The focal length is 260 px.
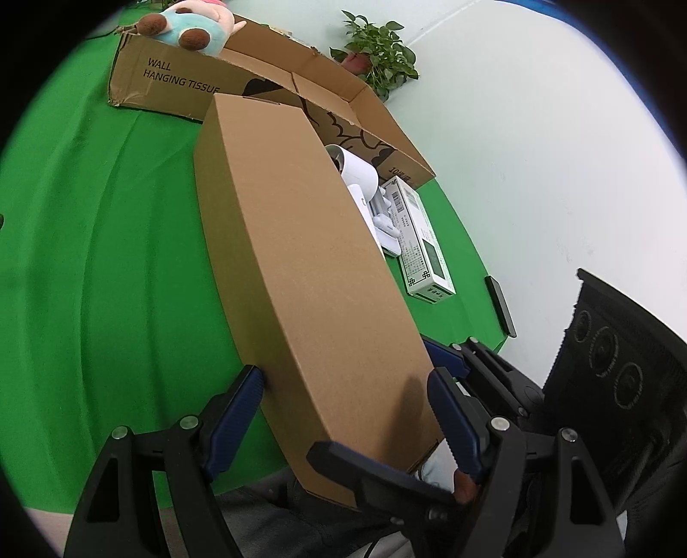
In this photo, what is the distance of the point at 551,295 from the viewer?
610 mm

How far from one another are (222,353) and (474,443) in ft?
0.457

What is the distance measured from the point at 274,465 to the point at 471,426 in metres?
0.120

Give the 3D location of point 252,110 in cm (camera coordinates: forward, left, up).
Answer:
(16.0, 7.5, 14.8)

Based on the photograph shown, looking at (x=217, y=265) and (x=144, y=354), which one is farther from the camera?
(x=217, y=265)

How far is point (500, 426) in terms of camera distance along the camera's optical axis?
6.7 cm

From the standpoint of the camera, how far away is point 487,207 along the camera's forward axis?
2.514 feet

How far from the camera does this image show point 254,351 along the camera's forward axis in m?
0.130

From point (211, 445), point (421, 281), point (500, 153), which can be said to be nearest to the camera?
point (211, 445)

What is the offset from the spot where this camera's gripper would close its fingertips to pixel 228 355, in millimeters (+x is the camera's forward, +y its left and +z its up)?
(14, 71, -1)

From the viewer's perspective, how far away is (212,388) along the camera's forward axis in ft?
0.424

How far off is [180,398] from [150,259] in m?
0.087

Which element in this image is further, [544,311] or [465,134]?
[465,134]

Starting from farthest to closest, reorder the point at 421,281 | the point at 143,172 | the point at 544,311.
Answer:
the point at 544,311 → the point at 421,281 → the point at 143,172

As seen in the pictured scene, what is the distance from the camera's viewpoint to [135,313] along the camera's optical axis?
112 mm

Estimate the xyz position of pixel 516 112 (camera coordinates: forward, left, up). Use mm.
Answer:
(637, -639, 689)

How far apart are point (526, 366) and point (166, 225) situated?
35.20 inches

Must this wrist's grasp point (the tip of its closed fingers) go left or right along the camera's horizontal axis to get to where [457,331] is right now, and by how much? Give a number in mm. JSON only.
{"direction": "right", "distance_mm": 178}

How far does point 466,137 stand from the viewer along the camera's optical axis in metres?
0.805

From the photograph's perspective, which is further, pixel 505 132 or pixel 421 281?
pixel 505 132

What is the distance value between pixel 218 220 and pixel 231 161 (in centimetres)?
3.7

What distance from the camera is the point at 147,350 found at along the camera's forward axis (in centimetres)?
11.0

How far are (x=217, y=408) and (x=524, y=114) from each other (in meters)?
1.136

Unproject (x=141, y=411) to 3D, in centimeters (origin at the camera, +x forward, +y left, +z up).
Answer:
(9.4, 10.5, -6.0)

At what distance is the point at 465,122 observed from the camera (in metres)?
0.802

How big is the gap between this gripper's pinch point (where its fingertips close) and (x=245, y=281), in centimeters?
6.5

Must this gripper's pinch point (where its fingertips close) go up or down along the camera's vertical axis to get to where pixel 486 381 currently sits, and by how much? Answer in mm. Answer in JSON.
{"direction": "down", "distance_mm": 24}
